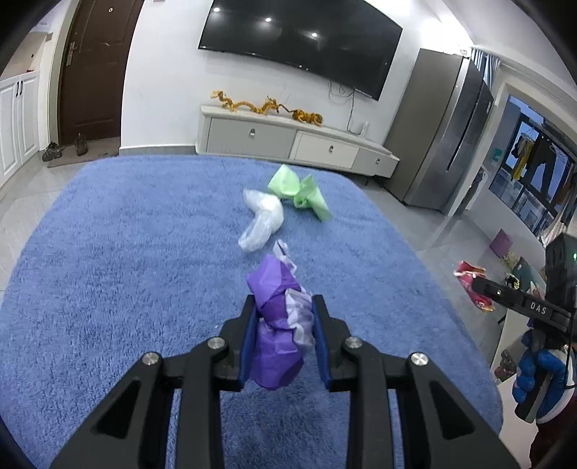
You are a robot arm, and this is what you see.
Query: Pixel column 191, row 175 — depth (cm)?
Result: about 33.0 cm
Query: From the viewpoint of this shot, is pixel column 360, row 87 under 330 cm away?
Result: yes
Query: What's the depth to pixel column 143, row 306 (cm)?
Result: about 15.5 cm
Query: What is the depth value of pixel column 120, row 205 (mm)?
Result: about 234 mm
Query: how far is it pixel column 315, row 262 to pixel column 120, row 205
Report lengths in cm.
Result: about 26.7 cm
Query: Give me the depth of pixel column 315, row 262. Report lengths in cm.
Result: about 25.6 cm
